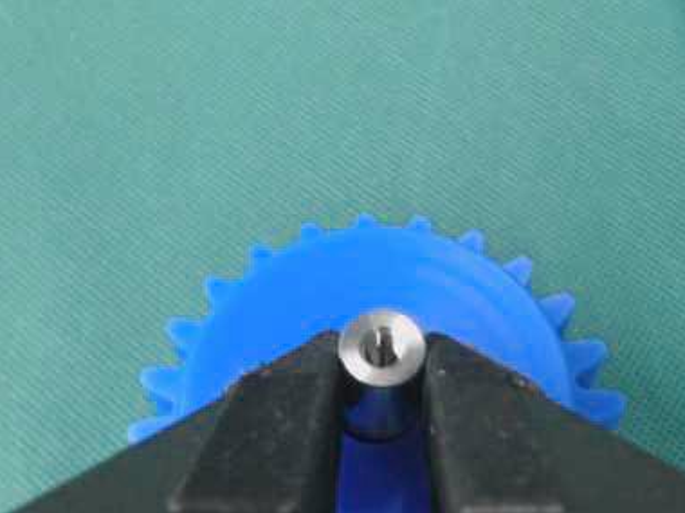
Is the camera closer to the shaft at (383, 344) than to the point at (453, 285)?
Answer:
Yes.
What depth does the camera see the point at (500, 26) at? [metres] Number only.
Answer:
0.255
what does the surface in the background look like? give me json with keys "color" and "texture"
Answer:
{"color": "green", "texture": "fine, woven-looking"}
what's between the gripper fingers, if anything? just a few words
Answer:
a silver metal cylinder with a hole in its end
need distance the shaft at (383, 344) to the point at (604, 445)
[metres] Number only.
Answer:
0.039
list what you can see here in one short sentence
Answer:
there's a blue toothed gear, a shiny metal shaft, two dark gripper fingers and a green textured surface.
